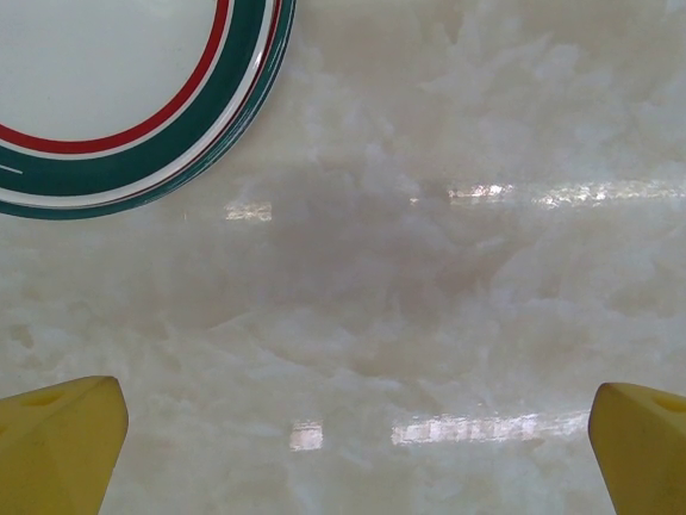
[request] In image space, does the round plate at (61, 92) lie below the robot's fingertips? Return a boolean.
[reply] False.
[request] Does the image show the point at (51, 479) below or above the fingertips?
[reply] In the image, the point at (51, 479) is below the fingertips.
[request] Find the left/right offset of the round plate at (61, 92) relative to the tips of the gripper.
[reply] Around 5.3 inches to the left.
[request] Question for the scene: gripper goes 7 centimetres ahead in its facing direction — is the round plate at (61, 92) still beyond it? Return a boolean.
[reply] true
